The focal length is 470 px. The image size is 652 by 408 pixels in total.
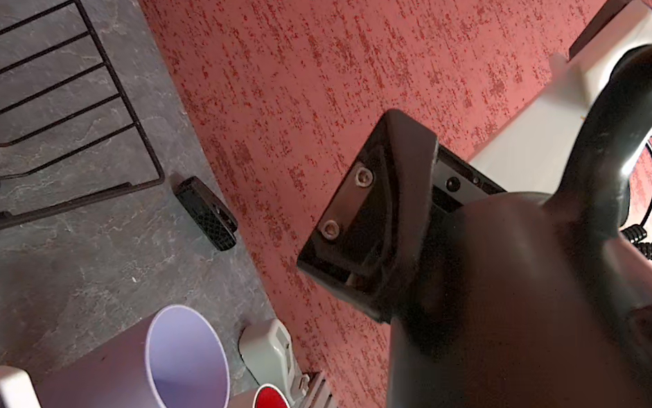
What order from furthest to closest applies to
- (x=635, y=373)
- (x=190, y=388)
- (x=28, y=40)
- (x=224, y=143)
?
1. (x=224, y=143)
2. (x=28, y=40)
3. (x=190, y=388)
4. (x=635, y=373)

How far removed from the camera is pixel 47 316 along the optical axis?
41.9 centimetres

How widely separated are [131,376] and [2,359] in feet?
0.417

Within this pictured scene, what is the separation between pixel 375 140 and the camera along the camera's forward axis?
16.6cm

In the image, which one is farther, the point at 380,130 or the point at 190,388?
the point at 190,388

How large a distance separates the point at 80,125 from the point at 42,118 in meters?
0.047

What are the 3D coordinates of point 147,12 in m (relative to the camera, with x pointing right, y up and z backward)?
(-0.291, 0.298, -0.859)

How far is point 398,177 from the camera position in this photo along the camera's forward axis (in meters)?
0.144

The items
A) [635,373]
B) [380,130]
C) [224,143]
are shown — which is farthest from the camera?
[224,143]

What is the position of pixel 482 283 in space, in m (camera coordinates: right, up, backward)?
(0.034, -0.016, -0.095)

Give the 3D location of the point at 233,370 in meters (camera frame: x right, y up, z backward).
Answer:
(-0.114, -0.202, -0.617)

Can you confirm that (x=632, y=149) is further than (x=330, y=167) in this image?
No

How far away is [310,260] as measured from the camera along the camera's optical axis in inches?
6.71

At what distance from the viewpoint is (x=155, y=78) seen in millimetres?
740

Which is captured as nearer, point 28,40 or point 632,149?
point 632,149

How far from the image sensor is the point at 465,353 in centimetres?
8.2

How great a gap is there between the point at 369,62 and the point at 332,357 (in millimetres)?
488

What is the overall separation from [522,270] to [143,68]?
0.721m

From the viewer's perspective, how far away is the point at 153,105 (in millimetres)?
707

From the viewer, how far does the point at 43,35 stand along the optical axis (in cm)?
56.2

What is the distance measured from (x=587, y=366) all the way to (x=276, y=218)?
787 millimetres

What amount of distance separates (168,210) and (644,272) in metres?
0.609

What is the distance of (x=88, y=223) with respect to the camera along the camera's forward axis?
1.658 ft
